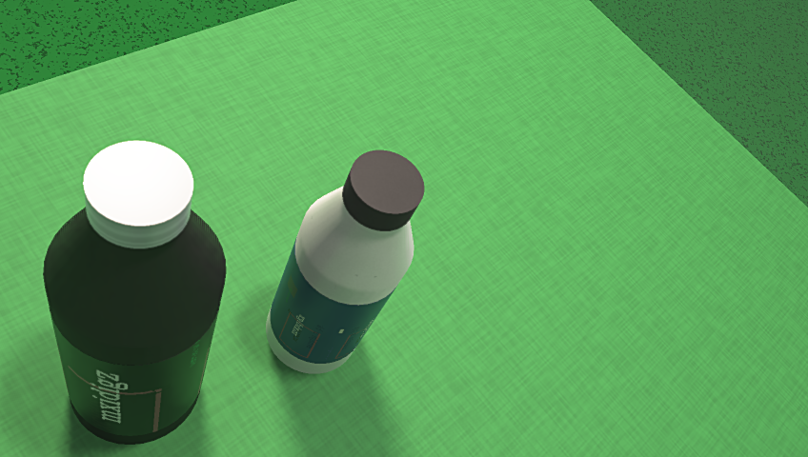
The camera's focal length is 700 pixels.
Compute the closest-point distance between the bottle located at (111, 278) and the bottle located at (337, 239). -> 3.7 cm
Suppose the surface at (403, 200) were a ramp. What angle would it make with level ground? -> 0 degrees
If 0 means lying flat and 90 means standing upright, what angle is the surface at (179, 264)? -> 63 degrees
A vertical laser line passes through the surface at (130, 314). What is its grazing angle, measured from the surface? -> 26 degrees
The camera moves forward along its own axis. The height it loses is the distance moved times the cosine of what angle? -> 37 degrees
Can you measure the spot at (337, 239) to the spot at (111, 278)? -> 9.2 cm
